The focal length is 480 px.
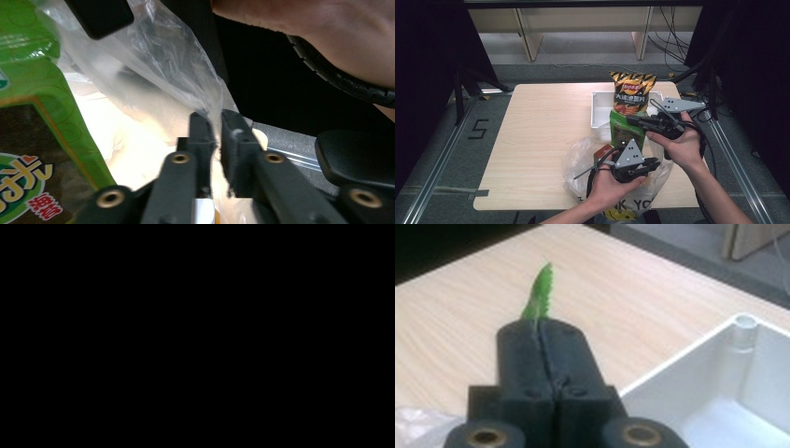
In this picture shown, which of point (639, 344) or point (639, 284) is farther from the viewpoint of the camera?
point (639, 284)

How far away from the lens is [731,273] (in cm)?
186.3

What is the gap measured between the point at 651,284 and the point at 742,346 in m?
0.211

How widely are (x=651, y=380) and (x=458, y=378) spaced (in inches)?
8.09

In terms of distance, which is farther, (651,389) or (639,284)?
(639,284)

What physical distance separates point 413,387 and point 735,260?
166.5cm

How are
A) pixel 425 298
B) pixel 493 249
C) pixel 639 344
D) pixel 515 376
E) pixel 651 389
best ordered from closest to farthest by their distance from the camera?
pixel 515 376 → pixel 651 389 → pixel 639 344 → pixel 425 298 → pixel 493 249

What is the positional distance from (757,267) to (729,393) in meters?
1.548

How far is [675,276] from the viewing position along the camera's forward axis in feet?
2.092

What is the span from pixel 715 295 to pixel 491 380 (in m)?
0.288

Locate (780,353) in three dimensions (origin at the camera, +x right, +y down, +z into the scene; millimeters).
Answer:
(144, 14, 418)

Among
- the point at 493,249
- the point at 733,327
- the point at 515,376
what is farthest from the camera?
the point at 493,249

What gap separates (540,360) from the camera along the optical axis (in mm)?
93

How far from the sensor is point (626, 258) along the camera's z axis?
670 millimetres

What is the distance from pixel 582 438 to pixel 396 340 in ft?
1.611

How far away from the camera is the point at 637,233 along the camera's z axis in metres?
2.117

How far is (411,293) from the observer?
59.3cm

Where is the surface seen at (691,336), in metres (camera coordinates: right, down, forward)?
(0.100, 0.000, 0.540)

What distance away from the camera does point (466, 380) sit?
47.2 cm

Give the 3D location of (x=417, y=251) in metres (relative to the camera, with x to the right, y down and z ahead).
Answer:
(-0.544, -0.266, 1.439)

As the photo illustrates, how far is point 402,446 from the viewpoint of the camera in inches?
9.90

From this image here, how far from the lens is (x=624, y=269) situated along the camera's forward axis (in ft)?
2.129

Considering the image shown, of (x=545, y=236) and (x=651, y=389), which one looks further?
(x=545, y=236)
